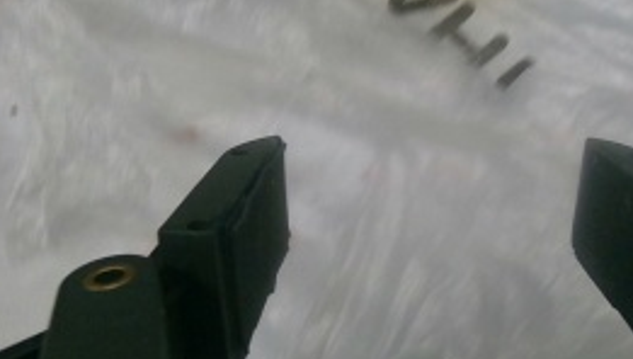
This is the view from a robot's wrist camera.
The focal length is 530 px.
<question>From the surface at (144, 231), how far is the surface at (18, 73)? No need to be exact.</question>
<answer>approximately 12 centimeters</answer>
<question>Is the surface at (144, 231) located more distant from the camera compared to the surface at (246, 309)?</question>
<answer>yes</answer>
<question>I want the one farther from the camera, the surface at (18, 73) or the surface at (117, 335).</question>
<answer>the surface at (18, 73)</answer>
